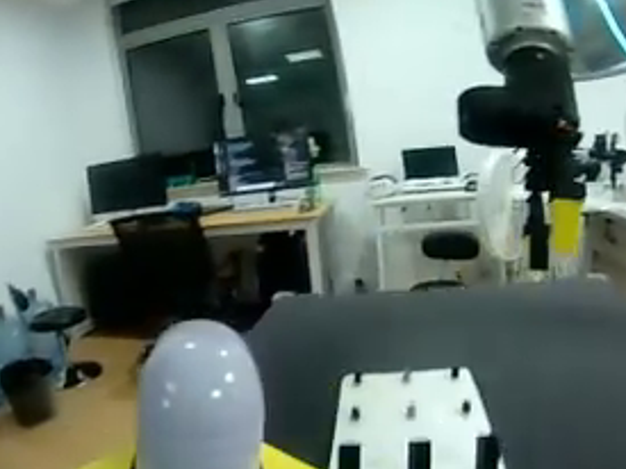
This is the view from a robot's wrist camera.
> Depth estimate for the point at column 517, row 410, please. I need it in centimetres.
The depth is 45.7 centimetres.
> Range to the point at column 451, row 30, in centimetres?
About 281.0 centimetres from the camera.
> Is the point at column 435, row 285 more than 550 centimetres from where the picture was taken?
no
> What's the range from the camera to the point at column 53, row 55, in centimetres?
Somewhere near 282.1 centimetres.
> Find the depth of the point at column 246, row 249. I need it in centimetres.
Approximately 264.8 centimetres.
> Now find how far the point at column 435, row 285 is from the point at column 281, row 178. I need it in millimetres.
Somewhere around 1087 millimetres.
